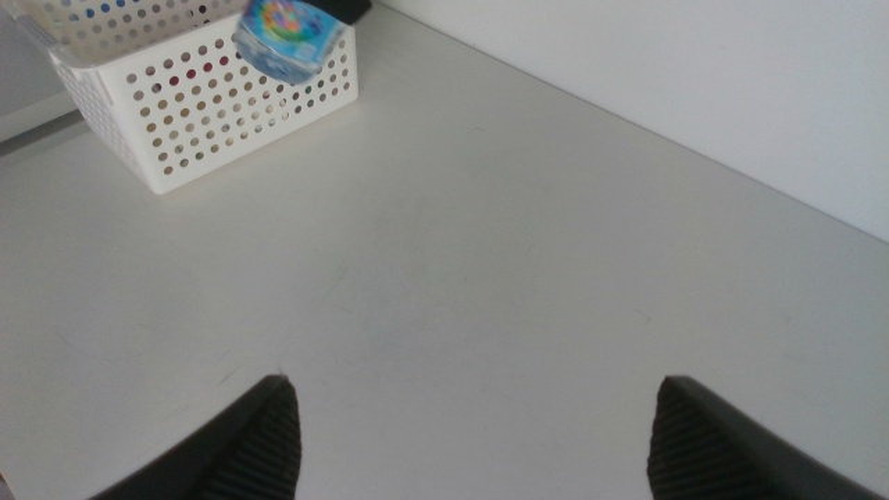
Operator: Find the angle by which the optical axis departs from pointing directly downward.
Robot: Around 43 deg
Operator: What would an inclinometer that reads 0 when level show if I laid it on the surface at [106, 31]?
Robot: Around 90 deg
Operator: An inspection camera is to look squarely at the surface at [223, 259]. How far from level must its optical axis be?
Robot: Around 90 deg
